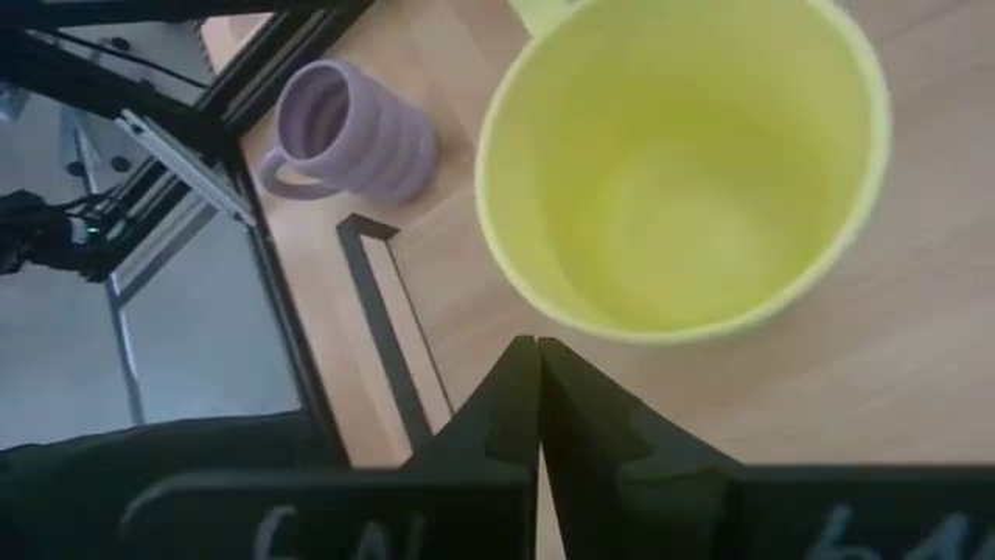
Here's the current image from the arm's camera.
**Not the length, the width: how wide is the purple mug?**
Roughly 3.5 in.

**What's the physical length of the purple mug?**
Roughly 4.9 in.

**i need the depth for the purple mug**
Roughly 14.2 in.

